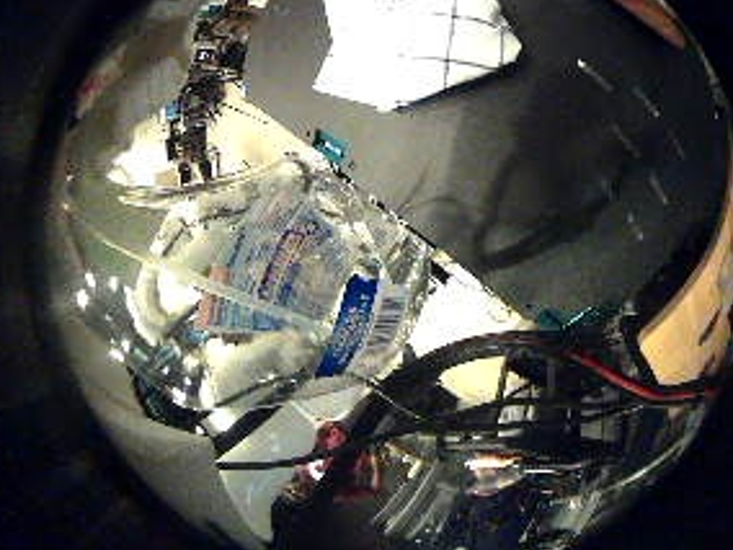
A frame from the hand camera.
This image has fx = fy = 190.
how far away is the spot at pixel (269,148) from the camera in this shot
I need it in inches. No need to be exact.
It's 69 in away.
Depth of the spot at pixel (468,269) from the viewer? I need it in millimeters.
Looks like 266 mm.
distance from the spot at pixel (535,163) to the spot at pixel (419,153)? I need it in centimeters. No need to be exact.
Roughly 15 cm in a straight line.
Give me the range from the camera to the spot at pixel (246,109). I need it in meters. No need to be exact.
Approximately 1.71 m.
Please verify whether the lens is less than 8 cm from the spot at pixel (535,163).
no
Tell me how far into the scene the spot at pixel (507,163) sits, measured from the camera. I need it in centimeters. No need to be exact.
It's about 16 cm away.
